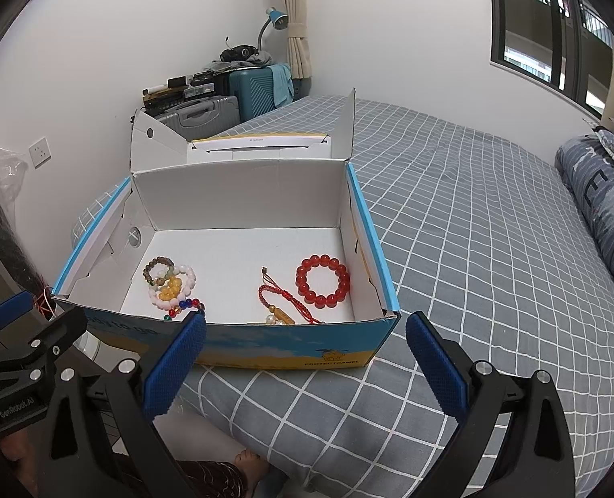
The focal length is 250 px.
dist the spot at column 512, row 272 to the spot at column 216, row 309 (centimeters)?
Approximately 47.5 cm
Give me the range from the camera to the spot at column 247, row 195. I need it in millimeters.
Approximately 344 mm
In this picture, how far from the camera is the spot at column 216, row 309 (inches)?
Approximately 11.2 in
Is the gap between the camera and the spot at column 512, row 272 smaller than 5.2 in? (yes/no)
No
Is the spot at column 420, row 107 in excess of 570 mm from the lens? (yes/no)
Yes
